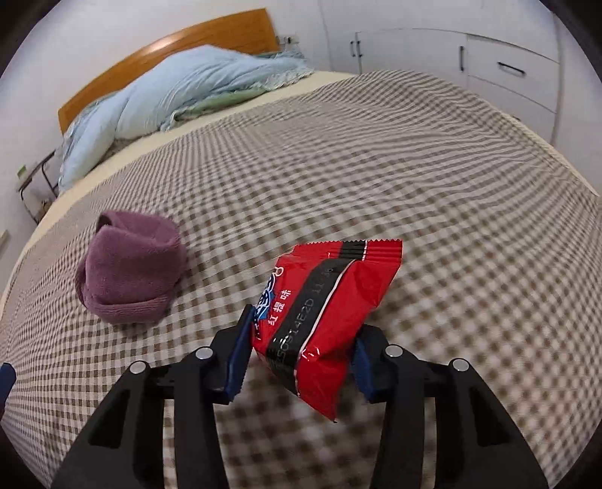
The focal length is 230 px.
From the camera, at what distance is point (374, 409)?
0.09 meters

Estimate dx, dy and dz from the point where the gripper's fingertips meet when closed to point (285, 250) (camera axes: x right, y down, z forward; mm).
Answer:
(-11, -36, 37)

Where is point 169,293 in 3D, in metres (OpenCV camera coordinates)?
(-0.099, 0.034, 0.155)

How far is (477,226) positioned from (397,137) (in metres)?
0.17

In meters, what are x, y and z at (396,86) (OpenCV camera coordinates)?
(0.196, -0.328, 0.350)

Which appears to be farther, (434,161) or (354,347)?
(434,161)

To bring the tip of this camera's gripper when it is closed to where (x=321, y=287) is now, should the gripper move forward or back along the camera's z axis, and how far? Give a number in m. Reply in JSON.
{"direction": "back", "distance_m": 0.032}

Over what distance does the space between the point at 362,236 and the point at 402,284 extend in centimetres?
4.7

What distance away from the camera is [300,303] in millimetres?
96

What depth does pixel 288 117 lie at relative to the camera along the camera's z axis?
0.38m

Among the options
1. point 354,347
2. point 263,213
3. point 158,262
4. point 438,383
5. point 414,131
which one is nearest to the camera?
point 438,383

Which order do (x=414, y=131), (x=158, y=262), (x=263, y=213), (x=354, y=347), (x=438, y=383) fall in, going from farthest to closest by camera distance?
(x=414, y=131)
(x=263, y=213)
(x=158, y=262)
(x=354, y=347)
(x=438, y=383)

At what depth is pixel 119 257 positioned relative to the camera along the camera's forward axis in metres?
0.13

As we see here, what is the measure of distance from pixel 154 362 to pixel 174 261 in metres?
0.07

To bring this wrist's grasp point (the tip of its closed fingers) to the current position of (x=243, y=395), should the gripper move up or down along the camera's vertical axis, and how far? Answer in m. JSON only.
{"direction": "down", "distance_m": 0.043}

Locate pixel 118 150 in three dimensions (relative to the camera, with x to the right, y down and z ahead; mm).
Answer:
(-930, -510, 836)

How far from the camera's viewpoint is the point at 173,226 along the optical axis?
15.5cm

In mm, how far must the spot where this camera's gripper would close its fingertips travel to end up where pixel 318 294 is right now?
39

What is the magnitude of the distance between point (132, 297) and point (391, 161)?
0.885 feet

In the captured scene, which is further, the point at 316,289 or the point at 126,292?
the point at 126,292

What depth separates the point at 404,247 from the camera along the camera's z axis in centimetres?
14.9

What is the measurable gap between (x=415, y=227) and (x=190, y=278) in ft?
0.58

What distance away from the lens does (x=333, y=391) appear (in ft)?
0.27

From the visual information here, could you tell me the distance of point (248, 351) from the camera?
0.304 ft

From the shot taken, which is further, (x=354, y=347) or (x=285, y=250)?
(x=285, y=250)

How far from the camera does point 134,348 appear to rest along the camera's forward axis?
12.9 centimetres

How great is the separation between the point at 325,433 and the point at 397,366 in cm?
5.6
